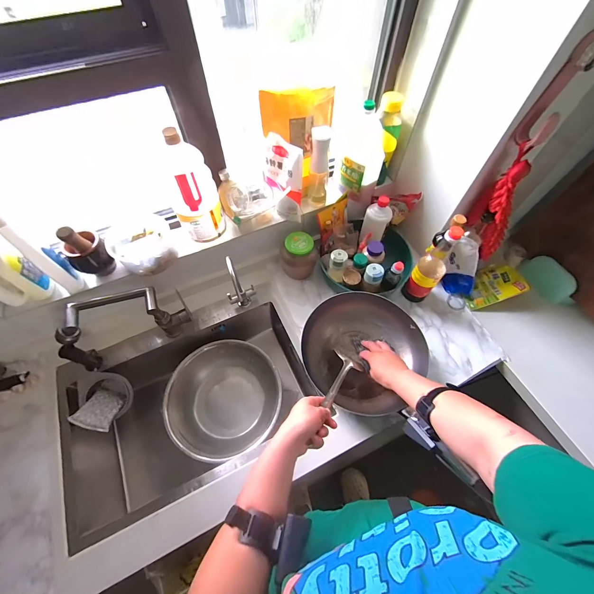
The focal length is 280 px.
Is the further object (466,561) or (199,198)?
(199,198)

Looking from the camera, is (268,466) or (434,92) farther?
(434,92)

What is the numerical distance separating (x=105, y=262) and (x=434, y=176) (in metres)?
0.93

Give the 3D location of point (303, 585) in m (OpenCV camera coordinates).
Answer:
(0.006, 0.274, 0.269)

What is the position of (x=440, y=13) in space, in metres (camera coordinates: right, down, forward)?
(0.305, -0.604, 0.601)

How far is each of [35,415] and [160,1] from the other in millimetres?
924

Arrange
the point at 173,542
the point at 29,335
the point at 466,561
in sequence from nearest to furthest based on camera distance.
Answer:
the point at 466,561, the point at 173,542, the point at 29,335

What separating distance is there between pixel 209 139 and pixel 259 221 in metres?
0.25

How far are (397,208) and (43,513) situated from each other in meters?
1.20

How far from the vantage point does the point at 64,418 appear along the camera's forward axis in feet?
2.34

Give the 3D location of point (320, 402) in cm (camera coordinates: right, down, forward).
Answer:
(4.8, 21.2, 57.1)

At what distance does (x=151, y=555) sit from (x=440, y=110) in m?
1.27

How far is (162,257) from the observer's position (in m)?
0.69

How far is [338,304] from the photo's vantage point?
79.9cm

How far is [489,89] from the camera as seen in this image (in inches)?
23.58

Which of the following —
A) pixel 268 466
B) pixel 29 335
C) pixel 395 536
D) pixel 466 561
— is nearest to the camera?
pixel 466 561

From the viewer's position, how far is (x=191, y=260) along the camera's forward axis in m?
0.79

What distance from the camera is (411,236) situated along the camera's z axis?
0.94m

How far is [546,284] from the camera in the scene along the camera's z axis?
891 mm

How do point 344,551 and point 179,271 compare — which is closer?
point 344,551

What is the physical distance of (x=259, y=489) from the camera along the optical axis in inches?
15.31

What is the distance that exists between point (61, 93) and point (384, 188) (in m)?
0.85

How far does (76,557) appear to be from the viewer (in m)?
0.59
